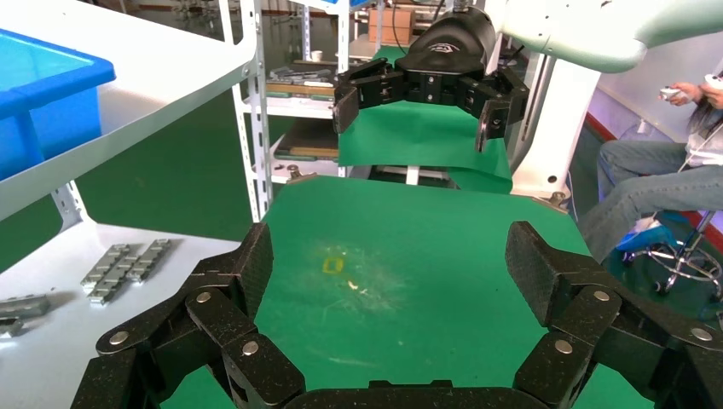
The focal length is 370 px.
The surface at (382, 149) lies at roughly 155.5 cm from the camera.
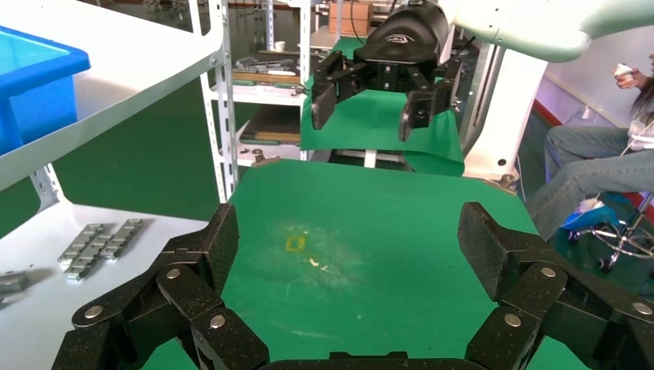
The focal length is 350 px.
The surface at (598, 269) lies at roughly 191.0 cm from the camera.
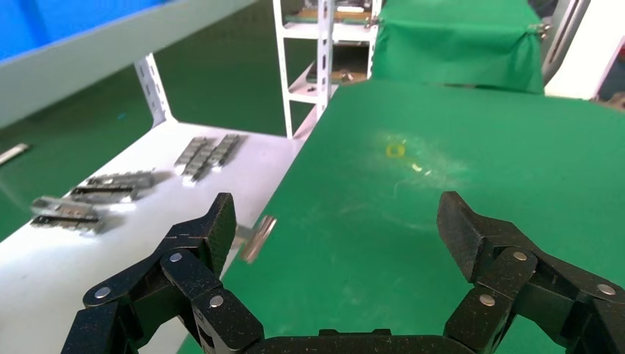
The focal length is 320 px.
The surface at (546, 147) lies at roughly 57.7 cm from the camera.
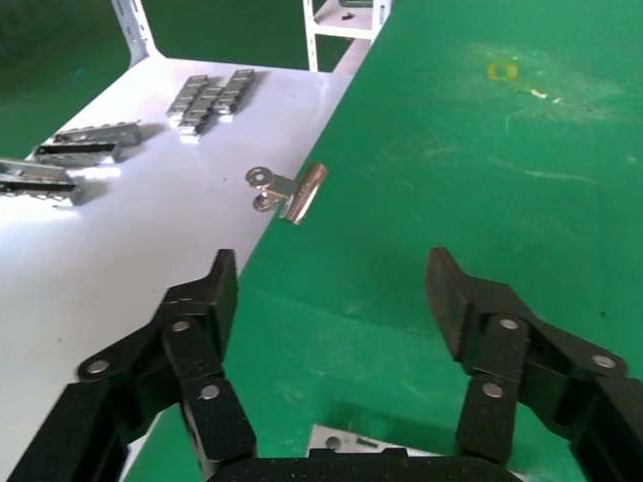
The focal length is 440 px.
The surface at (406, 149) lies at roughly 44.1 cm from the camera.
